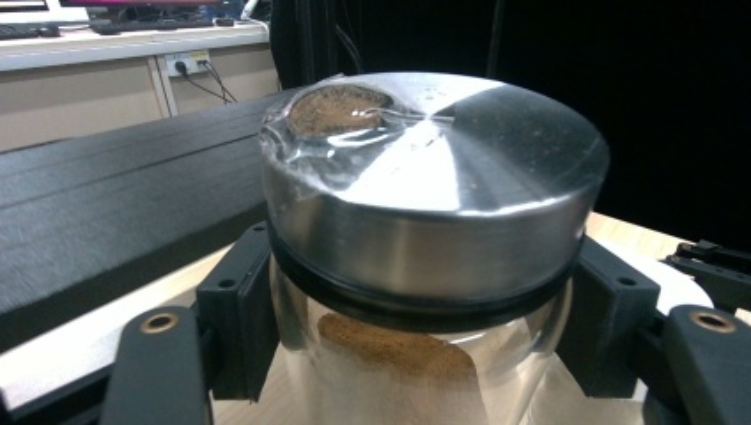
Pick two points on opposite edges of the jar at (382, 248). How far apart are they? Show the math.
Real span: about 5.2 cm
Edges: (273, 248), (578, 248)
Span in pixels = 578 - 273 = 305 px
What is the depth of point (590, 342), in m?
0.075
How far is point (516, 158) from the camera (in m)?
0.061
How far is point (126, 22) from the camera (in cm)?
150.8
